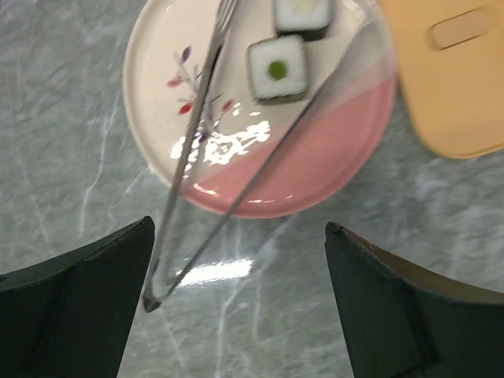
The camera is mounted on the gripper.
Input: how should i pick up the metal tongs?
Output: grip them gently around the arms near the bent end and lift slowly so they don't drag the little blocks along.
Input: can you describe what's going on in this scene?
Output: a round plate with a floral pattern sits on a grey marbled surface, with metal tongs resting across it and a couple of small pale blocks on it. part of an orange-yellow board with a slot in it shows at the upper right. two dark gripper fingers reach in from the bottom.
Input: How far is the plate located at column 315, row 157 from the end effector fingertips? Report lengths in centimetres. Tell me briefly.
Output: The gap is 12 cm.
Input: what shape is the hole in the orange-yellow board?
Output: a rounded slot
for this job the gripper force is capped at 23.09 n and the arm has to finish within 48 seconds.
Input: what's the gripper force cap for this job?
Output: 23.09 n
